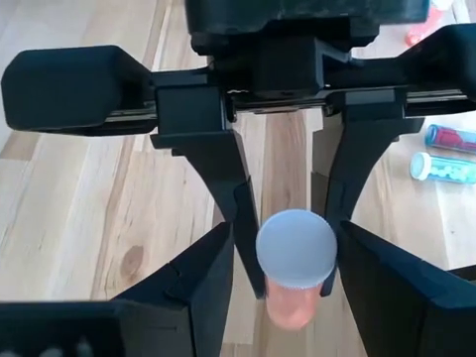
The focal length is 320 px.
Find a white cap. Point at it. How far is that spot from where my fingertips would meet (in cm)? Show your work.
Where the fingertips would meet: at (291, 233), depth ≈ 10.9 cm
White cap: at (296, 243), depth ≈ 10.2 cm
Forward = object depth - fingertip depth = 10.2 - 10.9 = -0.7 cm
Right of the fingertips ≈ 0.1 cm
Down from the fingertips ≈ 0.2 cm
Distance = √(forward² + right² + down²) = √((-0.7)² + 0.1² + 0.2²) = 0.7 cm
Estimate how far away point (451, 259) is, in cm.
30.3
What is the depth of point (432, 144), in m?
0.340
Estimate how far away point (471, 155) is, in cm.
34.7
